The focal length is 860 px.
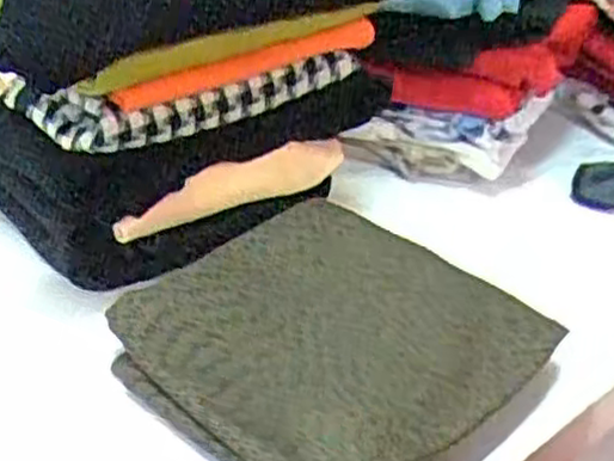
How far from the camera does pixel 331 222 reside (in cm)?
59.3

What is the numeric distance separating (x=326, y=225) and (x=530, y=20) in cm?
24.9

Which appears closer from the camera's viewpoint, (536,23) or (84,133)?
(84,133)

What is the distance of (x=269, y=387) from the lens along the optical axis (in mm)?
506

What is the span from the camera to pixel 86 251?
0.61 m

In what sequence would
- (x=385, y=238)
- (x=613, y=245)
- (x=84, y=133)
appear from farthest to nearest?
(x=613, y=245) → (x=385, y=238) → (x=84, y=133)

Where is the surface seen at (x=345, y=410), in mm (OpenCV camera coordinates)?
(21, 100, 477)

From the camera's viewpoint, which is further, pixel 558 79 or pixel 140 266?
pixel 558 79

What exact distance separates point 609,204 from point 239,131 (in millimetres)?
330

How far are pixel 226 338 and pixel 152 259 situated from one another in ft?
0.38

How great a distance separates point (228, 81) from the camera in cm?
55.9

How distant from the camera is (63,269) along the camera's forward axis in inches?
24.88

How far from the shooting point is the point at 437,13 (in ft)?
2.20

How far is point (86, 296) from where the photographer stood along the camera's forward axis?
590mm

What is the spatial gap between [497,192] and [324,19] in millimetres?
250

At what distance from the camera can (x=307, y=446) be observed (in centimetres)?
45.8

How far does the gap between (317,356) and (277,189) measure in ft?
0.63

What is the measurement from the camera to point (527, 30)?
713mm

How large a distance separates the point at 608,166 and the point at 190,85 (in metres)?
0.40

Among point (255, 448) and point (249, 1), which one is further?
point (249, 1)

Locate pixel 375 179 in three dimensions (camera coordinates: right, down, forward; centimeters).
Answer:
(5.7, -4.3, 75.0)

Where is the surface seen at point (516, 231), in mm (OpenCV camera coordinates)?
(177, 2, 764)

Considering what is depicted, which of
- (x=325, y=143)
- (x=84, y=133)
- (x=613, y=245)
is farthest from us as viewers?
(x=613, y=245)
